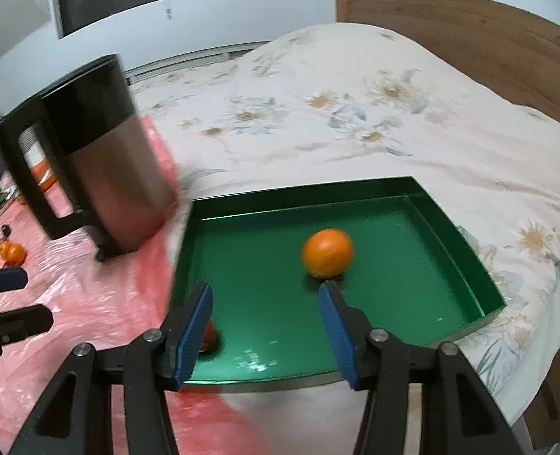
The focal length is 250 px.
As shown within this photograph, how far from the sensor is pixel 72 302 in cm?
21.0

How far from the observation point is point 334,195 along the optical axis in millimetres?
318

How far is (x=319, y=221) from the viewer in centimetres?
30.1

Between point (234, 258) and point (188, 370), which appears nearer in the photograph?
point (188, 370)

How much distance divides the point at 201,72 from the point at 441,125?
1107mm

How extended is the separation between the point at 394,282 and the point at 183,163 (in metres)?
0.381

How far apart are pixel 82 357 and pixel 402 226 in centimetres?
32.0

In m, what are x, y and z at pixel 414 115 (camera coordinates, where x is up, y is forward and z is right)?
(0.252, 0.473, 0.310)

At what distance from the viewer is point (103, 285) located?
0.237m

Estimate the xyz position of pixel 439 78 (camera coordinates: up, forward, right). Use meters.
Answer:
(0.395, 0.487, 0.440)

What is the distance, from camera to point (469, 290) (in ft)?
0.676

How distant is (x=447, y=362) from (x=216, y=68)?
1.360 m

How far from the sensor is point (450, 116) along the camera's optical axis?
1.409 ft

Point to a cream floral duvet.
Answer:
(354,119)

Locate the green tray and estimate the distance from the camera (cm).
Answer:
(415, 274), 23.4 cm

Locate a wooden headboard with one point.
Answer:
(477, 41)

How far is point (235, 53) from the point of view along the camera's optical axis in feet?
5.351

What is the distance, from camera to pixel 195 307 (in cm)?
9.4

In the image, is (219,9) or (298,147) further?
(219,9)

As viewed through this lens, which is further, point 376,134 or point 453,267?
point 376,134
